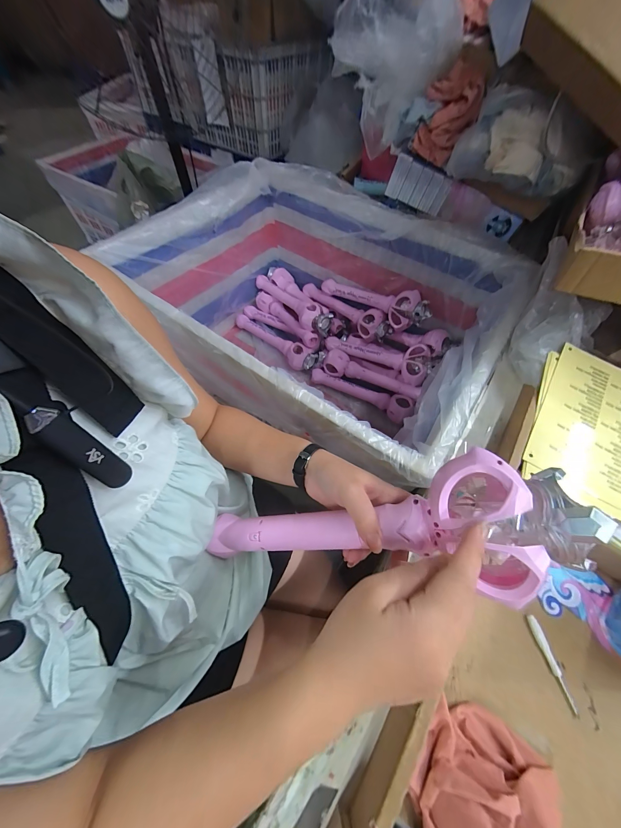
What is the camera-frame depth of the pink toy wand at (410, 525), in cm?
27.1
